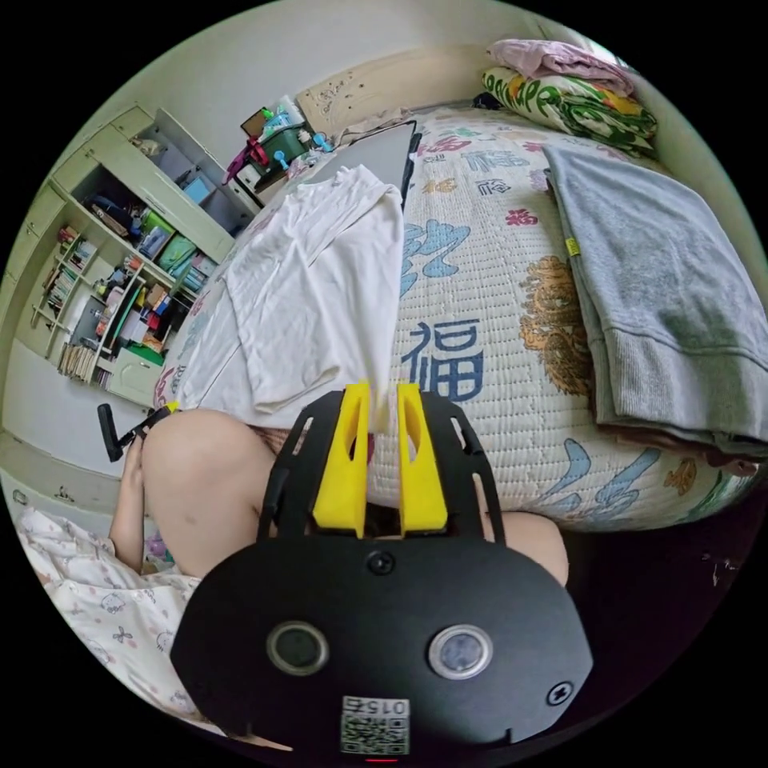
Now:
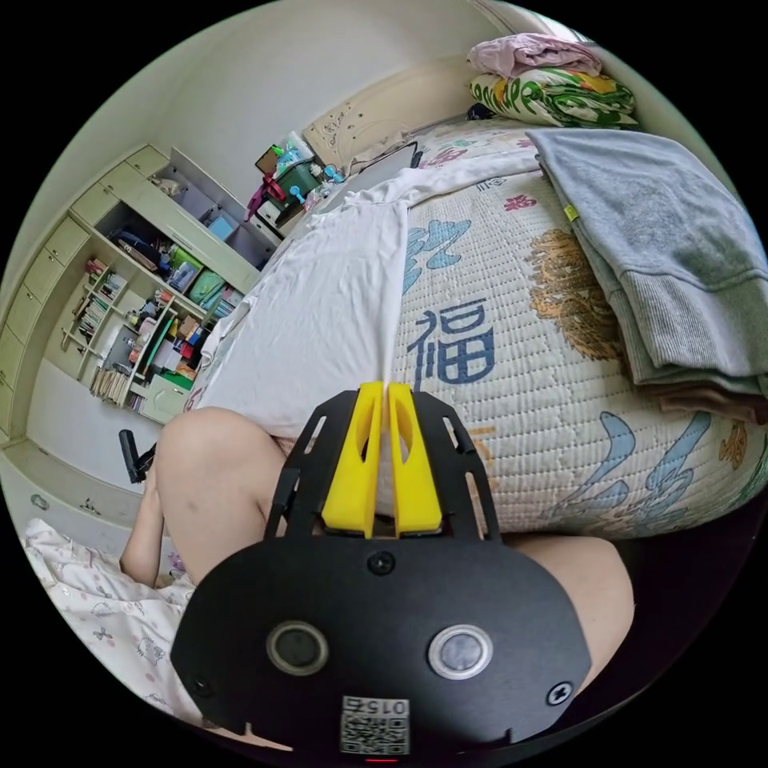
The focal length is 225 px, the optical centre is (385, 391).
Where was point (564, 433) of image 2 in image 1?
[533, 453]
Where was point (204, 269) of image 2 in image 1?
[175, 234]
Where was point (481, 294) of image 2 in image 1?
[475, 313]
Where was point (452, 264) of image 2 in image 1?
[449, 275]
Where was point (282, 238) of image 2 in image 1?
[261, 205]
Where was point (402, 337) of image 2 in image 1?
[396, 345]
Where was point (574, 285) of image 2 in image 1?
[561, 319]
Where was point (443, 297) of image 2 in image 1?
[438, 310]
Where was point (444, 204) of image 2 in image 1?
[443, 202]
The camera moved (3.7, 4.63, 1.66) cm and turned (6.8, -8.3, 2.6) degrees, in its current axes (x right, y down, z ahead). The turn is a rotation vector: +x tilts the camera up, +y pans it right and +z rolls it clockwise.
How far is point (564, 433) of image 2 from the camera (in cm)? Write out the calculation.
Match in image 1: (533, 453)
Lens distortion: too large to triangulate
Depth by eye ~ 16.3 cm
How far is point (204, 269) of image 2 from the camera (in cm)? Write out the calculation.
Match in image 1: (175, 234)
Lens distortion: too large to triangulate
Depth by eye ~ 240.7 cm
